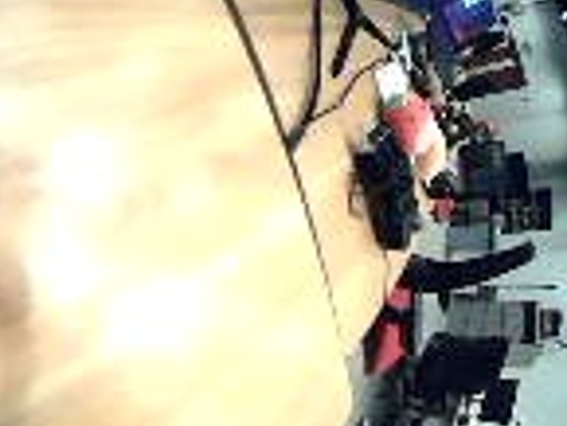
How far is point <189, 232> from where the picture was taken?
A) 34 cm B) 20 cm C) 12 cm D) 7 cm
B)
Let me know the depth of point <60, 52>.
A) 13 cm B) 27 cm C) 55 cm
A)
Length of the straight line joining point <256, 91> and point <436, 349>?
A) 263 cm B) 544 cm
A)
